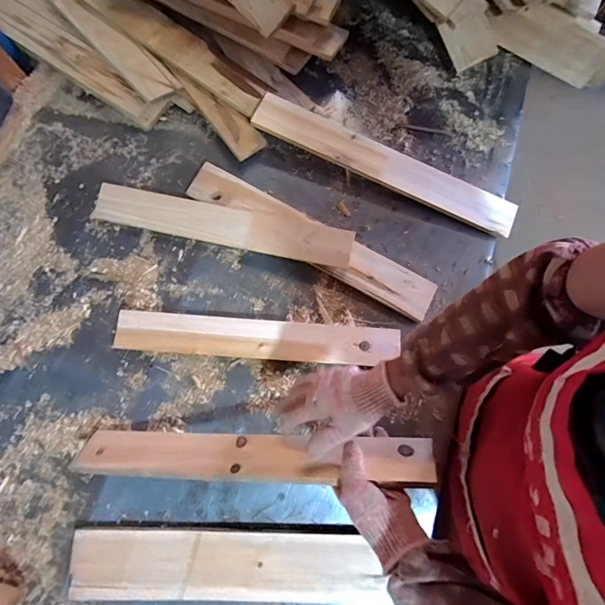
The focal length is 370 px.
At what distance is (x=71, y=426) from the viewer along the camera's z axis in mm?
627

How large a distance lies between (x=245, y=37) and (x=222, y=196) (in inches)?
12.84

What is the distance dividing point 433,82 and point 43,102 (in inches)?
31.55

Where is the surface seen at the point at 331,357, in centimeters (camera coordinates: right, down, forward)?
(5.0, 9.0, 64.2)

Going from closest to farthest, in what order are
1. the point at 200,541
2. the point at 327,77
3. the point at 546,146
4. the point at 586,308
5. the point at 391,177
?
the point at 586,308 < the point at 200,541 < the point at 391,177 < the point at 327,77 < the point at 546,146

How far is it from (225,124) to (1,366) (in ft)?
1.903

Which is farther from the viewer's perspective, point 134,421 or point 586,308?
point 134,421

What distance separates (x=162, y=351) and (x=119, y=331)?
79mm

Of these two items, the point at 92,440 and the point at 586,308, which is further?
the point at 92,440

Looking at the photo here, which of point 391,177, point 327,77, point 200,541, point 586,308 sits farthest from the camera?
point 327,77

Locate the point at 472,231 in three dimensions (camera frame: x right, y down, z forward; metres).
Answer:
(0.316, -0.134, 0.691)

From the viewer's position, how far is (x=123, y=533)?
0.592 m

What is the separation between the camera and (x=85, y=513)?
1.963ft

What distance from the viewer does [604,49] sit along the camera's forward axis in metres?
0.681

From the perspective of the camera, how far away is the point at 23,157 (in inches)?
27.97

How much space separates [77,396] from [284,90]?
26.86 inches

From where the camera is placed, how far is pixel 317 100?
744mm

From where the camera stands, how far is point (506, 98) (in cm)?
75.0

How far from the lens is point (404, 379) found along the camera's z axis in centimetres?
45.3

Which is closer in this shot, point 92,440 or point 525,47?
point 92,440

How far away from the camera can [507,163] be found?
719mm

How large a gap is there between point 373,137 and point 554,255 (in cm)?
49.3

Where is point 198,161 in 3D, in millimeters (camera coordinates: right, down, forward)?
(-205, -279, 716)
